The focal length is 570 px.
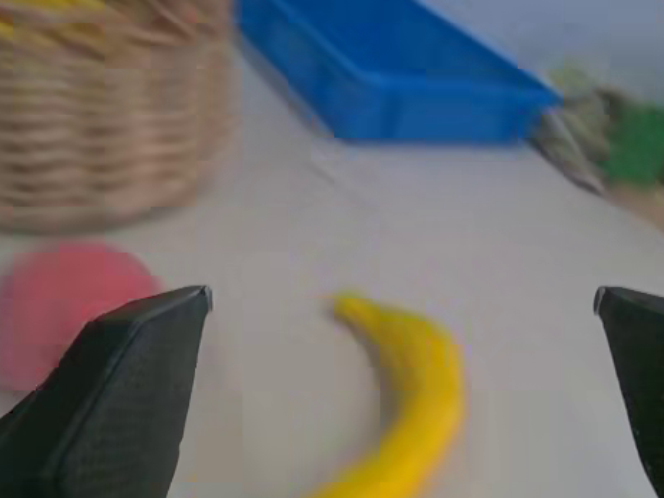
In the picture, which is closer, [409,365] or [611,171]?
[409,365]

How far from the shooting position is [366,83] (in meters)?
0.40

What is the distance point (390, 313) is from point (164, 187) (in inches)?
4.86

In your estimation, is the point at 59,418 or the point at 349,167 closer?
the point at 59,418

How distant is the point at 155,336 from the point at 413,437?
5.44 inches

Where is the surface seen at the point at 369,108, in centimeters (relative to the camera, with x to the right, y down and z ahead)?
(2.8, -10.2, 41.6)

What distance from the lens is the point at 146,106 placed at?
247 mm

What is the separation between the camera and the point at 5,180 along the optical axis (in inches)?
9.35

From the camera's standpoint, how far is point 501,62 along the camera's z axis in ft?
1.85

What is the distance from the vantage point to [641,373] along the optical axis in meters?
0.08

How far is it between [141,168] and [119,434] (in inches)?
8.30

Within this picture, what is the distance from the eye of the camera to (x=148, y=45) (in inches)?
9.24

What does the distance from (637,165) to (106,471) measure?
546 mm

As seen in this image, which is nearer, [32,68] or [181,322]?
[181,322]

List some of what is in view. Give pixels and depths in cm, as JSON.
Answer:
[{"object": "banana", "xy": [364, 462], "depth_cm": 18.7}, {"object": "peach", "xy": [63, 312], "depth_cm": 18.5}]

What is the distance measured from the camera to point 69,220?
25.3 cm

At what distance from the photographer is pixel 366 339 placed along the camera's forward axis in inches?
10.55

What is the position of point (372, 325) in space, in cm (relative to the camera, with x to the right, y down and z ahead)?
(1.9, 3.5, 25.6)
